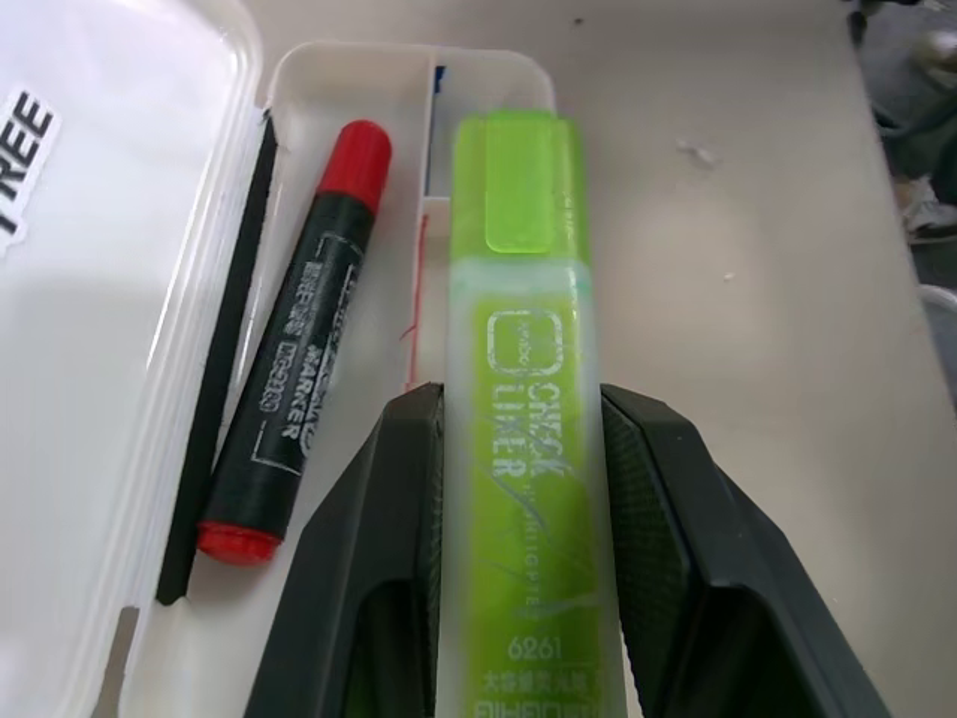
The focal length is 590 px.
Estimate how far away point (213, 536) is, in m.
0.124
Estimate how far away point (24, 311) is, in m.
0.116
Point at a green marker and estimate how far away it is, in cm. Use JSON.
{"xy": [530, 643], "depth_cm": 7.4}
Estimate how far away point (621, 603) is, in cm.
7.8
